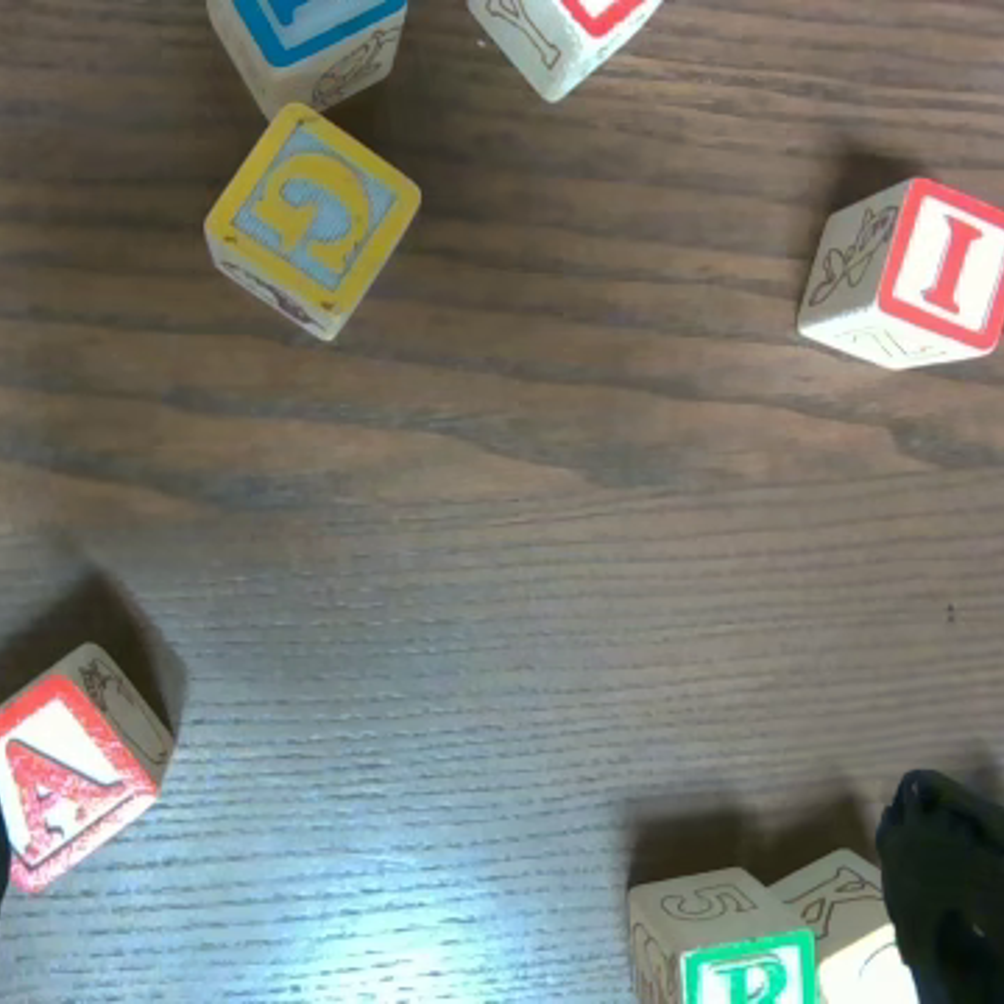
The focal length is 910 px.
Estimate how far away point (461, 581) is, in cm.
20.4
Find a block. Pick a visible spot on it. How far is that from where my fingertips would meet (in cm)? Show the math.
Where the fingertips would meet: pixel (428, 823), depth: about 9.5 cm
Block: pixel (313, 210), depth: about 16.6 cm
Forward = object depth - fingertip depth = 16.6 - 9.5 = 7.1 cm
Right of the fingertips: about -2.2 cm
Down from the fingertips: about -8.7 cm
Straight-line distance = sqrt(forward^2 + right^2 + down^2) = sqrt(7.1^2 + (-2.2)^2 + (-8.7)^2) = 11.4 cm
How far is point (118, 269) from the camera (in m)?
0.19
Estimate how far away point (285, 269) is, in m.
0.17
